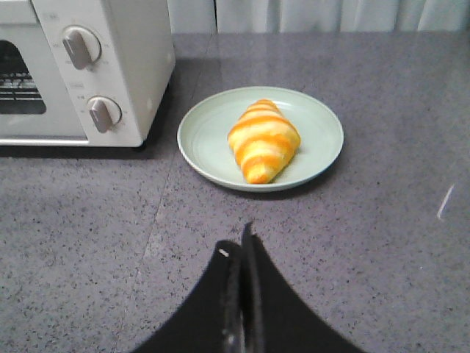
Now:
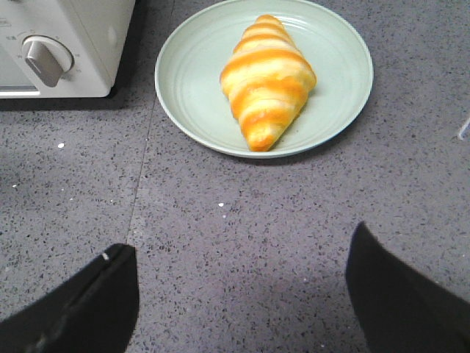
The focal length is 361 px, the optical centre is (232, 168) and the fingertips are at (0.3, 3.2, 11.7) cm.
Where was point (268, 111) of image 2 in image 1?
[263, 156]
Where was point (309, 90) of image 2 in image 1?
[295, 147]
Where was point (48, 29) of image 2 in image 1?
[109, 92]
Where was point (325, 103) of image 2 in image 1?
[308, 158]
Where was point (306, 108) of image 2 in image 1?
[293, 161]
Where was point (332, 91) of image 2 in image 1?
[313, 151]
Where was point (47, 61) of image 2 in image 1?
[104, 113]
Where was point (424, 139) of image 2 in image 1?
[387, 185]
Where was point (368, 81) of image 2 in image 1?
[340, 142]
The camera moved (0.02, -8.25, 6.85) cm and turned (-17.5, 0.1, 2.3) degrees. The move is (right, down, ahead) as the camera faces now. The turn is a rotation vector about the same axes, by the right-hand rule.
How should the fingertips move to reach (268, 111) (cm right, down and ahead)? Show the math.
In image 1: (263, 156)
Lens distortion: small
Corrected for the turn = (263, 156) rotated by (17.5, -0.1, -2.3) degrees = (261, 40)
Parallax in y = 40 - 111 = -71 px
Pixels from centre = 40 - 168 = -128 px
Depth = (focal length * move down - pixels from centre * move ahead) / parallax = (361 * (-8.25) - (-128) * 6.85) / (-71) = (-2978.25 - (-876.8)) / (-71) = -2101.45 / (-71) = 29.6 cm
Right of the camera = (x - centre x) * depth / focal length = (268 - 232) * 29.6 / 361 = 3.0 cm
Down from the camera = (y - centre y) * depth / focal length = (111 - 168) * 29.6 / 361 = -4.7 cm
From the fingertips = (right, down, depth) - fingertips = (3.0, -4.7, 29.6) - (0.3, 3.2, 11.7) = (2.7, -7.9, 17.9) cm
Between the fingers? no
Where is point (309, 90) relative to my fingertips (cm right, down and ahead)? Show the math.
In image 1: (295, 147)
Lens distortion: small
Corrected for the turn = (295, 147) rotated by (17.5, -0.1, -2.3) degrees = (295, 28)
Parallax in y = 28 - 90 = -62 px
Pixels from centre = 28 - 168 = -140 px
Depth = (focal length * move down - pixels from centre * move ahead) / parallax = (361 * (-8.25) - (-140) * 6.85) / (-62) = (-2978.25 - (-959)) / (-62) = -2019.25 / (-62) = 32.6 cm
Right of the camera = (x - centre x) * depth / focal length = (309 - 232) * 32.6 / 361 = 7.0 cm
Down from the camera = (y - centre y) * depth / focal length = (90 - 168) * 32.6 / 361 = -7.0 cm
From the fingertips = (right, down, depth) - fingertips = (7.0, -7.0, 32.6) - (0.3, 3.2, 11.7) = (6.7, -10.2, 20.9) cm
Between the fingers? no
